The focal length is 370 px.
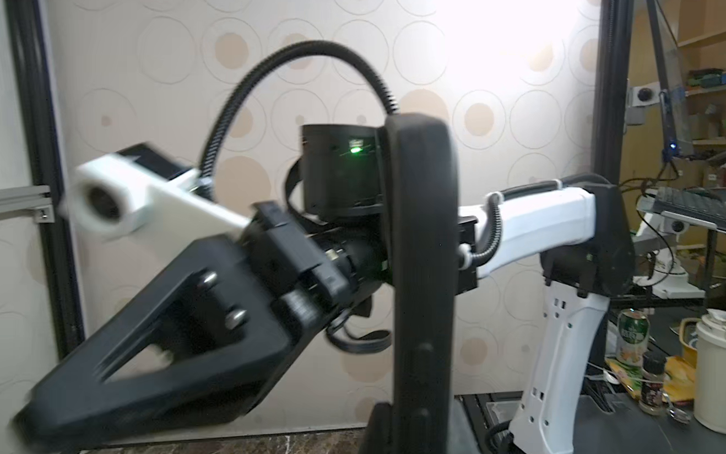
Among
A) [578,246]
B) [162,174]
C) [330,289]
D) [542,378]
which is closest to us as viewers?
[330,289]

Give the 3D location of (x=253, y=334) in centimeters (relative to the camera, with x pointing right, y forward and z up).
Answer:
(-4.6, 17.1, -4.3)

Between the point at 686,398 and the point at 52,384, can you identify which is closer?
the point at 52,384

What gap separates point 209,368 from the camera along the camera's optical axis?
157 mm

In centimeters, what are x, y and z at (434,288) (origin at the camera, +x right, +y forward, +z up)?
(1.2, 6.2, -1.0)

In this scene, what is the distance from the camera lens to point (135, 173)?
0.694 feet

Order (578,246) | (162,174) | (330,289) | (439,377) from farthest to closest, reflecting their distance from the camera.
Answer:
1. (578,246)
2. (162,174)
3. (330,289)
4. (439,377)

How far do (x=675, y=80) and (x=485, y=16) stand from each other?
33.5cm

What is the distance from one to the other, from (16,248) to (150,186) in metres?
0.658

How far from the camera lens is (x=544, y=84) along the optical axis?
65.9cm

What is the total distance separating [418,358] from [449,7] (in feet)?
2.357

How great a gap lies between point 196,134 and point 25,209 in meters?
0.276

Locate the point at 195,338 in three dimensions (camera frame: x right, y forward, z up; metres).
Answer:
(-0.077, 0.191, -0.049)

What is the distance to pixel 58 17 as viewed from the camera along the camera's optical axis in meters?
0.690

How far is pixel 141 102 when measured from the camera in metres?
0.709

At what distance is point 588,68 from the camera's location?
650 millimetres

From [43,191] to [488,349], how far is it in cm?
85.6

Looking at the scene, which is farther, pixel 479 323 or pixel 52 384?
pixel 479 323

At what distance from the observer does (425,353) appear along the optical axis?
6.4 cm

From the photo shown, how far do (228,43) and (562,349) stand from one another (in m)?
0.693

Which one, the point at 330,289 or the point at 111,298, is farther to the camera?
the point at 111,298

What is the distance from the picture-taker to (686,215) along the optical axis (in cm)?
57.4

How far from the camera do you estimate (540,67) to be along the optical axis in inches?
25.75
